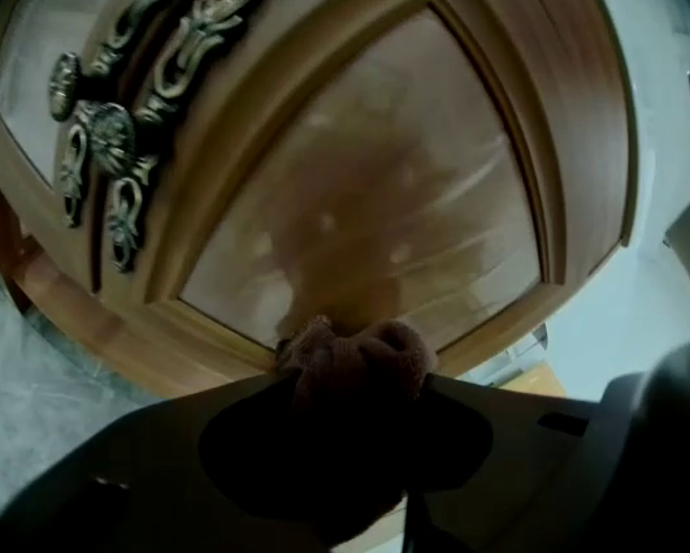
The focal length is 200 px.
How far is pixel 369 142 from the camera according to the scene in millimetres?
61

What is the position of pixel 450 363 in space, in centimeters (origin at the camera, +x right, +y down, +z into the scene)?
(9.0, 7.5, 15.0)

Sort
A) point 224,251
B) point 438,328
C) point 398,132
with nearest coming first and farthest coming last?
point 398,132
point 224,251
point 438,328

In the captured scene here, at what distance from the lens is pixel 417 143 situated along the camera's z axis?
0.062 m

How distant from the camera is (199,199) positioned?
2.49 inches

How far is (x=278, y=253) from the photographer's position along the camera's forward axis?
0.281ft

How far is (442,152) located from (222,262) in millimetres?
107

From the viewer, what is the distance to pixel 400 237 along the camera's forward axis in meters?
0.086

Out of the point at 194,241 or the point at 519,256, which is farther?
the point at 519,256

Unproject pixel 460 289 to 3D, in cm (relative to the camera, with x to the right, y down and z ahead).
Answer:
(7.0, 0.8, 11.0)

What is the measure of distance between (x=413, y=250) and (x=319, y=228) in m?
0.046

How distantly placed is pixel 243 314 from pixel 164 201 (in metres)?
0.072

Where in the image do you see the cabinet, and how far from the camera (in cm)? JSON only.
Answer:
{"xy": [364, 189], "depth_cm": 7.2}

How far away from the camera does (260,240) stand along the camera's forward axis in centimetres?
8.1

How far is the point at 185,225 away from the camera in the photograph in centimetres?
6.8

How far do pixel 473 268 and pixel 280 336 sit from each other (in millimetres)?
124

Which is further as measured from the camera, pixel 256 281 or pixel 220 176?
pixel 256 281

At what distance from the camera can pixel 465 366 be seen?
0.514ft

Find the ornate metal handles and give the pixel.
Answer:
[118, 137]
